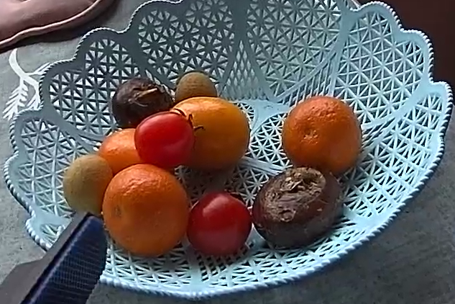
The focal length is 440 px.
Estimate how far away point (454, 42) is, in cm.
99.6
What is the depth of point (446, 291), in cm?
16.0
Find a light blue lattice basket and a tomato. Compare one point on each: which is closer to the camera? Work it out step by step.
Light blue lattice basket: pixel (274, 45), depth ~ 29.0 cm
Tomato: pixel (218, 220), depth ~ 18.3 cm
Comparison: 18.3 < 29.0
Closer to the camera: tomato
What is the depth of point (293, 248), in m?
0.183
